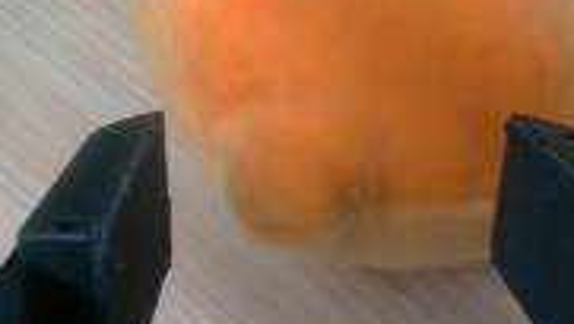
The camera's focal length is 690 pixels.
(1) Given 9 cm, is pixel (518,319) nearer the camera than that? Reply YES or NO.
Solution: NO.
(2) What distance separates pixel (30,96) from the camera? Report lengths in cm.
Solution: 24 cm.
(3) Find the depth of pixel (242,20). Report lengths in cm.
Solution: 13 cm.
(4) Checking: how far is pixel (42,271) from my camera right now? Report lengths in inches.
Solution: 3 in.
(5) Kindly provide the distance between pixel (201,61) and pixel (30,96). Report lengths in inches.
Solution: 5 in.
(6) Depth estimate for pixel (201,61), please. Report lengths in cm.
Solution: 13 cm.
